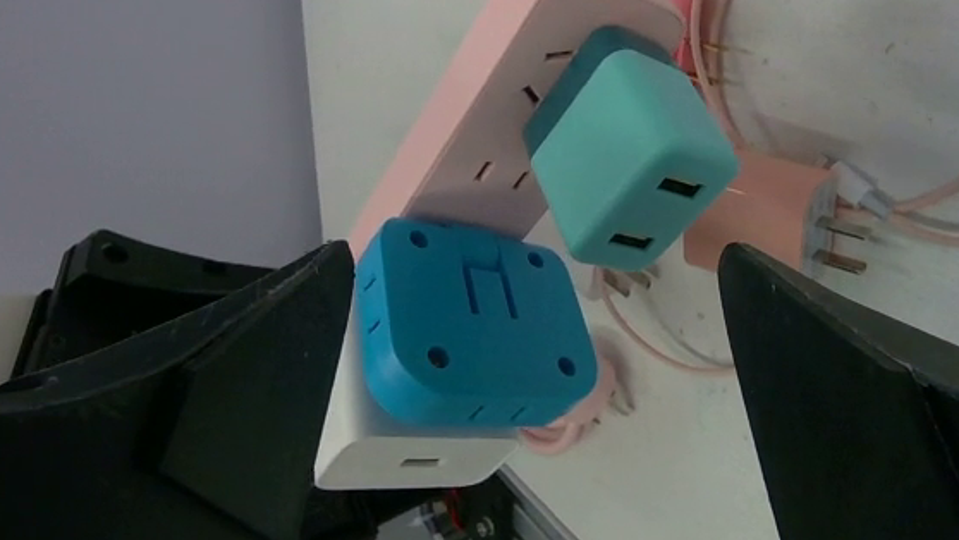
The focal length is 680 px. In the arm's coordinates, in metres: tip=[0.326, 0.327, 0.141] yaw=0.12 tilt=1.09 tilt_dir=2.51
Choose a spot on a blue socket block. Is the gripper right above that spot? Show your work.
Blue socket block: pixel (476, 332)
Spot straight below the gripper: (792, 198)
Error right in the image ≈ -0.022 m
Error up in the image ≈ -0.027 m
Image right, in the arm's axes = (cos(yaw), sin(yaw)) = (cos(0.12), sin(0.12)) = (0.993, 0.120)
Image up, in the arm's axes = (-sin(yaw), cos(yaw)) = (-0.120, 0.993)
Move = error right * image right + error up * image up = -0.022 * (0.993, 0.120) + (-0.027) * (-0.120, 0.993) = (-0.019, -0.029) m
Goal = tip + move = (0.326, 0.327) + (-0.019, -0.029) = (0.307, 0.298) m
Length of the move = sqrt((-0.019)^2 + (-0.029)^2) = 0.035 m
Lined up (within 0.02 m)? 0.035 >= 0.02, so no
